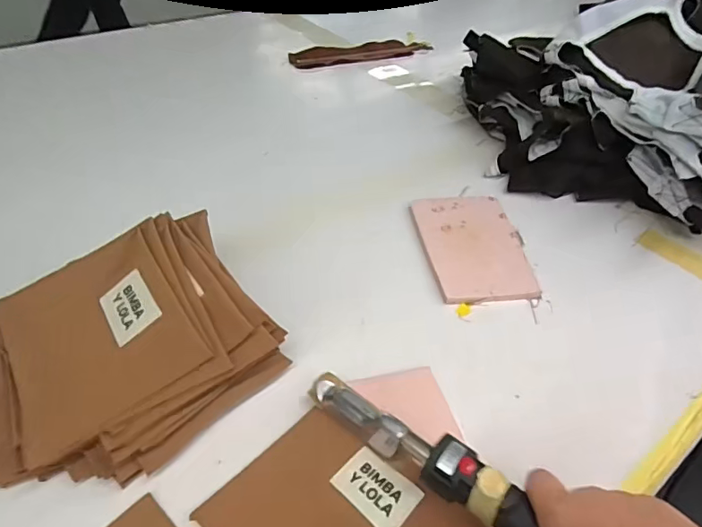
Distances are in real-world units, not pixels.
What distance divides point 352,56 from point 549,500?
936 millimetres

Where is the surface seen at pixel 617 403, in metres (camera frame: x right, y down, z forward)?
(0.233, 0.123, 0.425)

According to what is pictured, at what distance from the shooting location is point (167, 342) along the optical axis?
402mm

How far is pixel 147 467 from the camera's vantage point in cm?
37.5

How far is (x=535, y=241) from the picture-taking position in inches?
23.06

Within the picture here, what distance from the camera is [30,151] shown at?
109.5cm

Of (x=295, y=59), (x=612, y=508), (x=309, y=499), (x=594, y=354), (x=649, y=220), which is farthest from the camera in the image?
(x=295, y=59)

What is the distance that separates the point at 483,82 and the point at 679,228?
0.37 meters

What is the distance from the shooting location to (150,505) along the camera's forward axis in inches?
14.31

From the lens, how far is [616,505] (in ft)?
0.94

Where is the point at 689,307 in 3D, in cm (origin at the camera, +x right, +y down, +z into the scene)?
(35.7, 4.7, 50.7)

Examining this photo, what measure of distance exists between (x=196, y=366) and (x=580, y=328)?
36.4cm

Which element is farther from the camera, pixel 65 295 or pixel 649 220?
pixel 649 220

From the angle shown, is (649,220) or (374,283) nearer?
(374,283)

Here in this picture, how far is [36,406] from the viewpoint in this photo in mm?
391

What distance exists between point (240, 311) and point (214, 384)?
6.3cm

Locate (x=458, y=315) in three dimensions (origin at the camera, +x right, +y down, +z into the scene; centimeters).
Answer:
(10.8, 5.3, 49.9)

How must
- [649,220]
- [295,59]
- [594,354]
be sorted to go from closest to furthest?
[594,354], [649,220], [295,59]

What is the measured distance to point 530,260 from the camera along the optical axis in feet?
1.84

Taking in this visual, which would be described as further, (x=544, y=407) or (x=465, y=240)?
(x=465, y=240)

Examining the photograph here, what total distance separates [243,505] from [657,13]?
84.4 centimetres

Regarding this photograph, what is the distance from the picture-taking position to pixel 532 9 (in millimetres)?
2137

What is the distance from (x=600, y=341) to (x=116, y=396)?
432 millimetres
